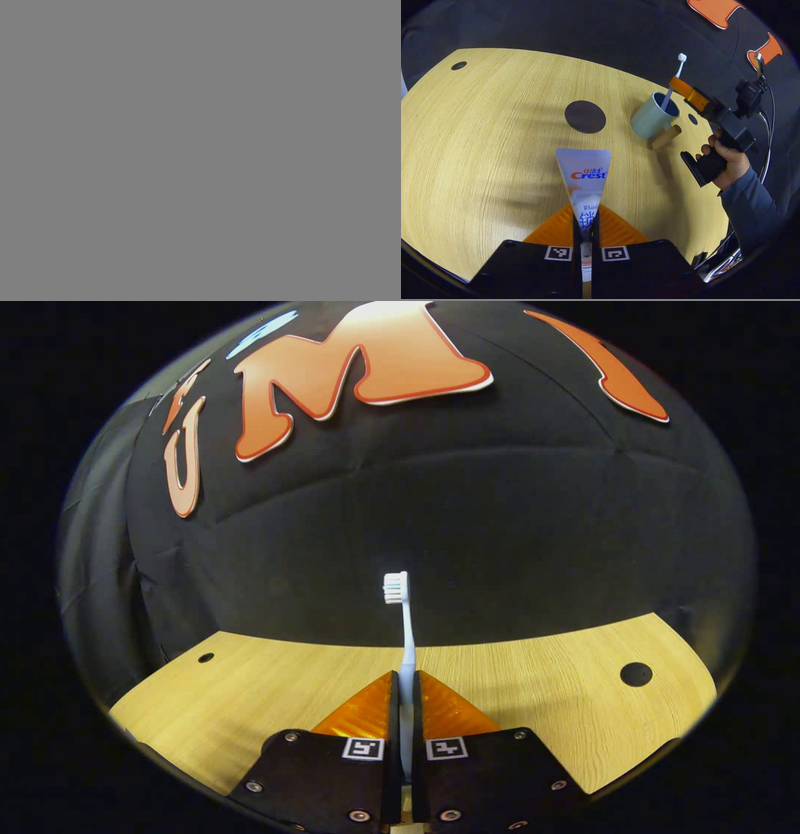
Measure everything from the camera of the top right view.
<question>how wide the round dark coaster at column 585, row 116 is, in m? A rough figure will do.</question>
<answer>0.10 meters.</answer>
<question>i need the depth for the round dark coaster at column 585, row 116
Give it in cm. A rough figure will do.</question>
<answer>34 centimeters.</answer>
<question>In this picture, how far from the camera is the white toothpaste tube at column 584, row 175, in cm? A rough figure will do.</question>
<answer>11 centimeters.</answer>
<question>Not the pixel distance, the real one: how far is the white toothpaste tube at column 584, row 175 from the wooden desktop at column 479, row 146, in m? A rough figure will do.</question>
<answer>0.23 meters.</answer>
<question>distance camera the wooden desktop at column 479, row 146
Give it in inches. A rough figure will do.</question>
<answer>9 inches.</answer>
